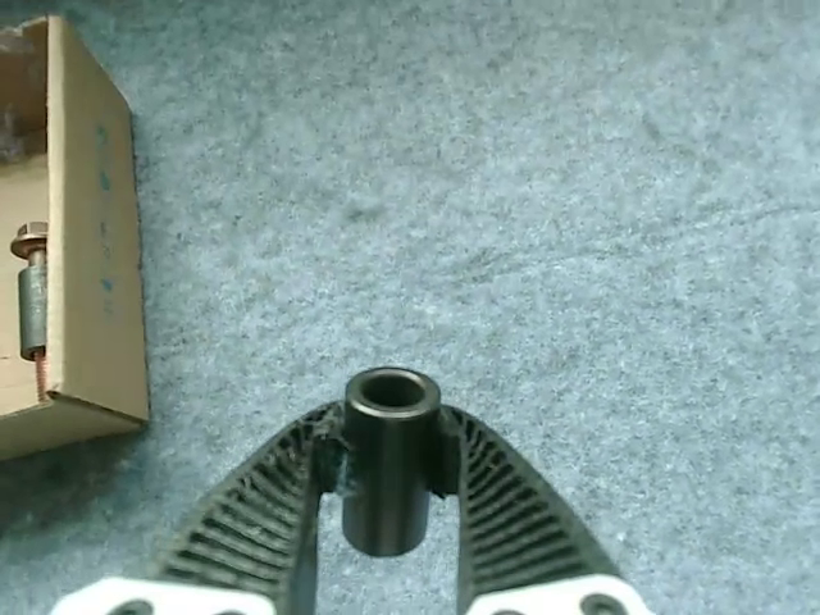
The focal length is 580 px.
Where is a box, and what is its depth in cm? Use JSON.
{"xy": [95, 255], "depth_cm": 20.2}
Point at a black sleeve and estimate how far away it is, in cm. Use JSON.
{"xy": [387, 474], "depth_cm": 11.3}
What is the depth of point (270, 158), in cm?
25.1
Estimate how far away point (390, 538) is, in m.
0.12
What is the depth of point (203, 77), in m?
0.27
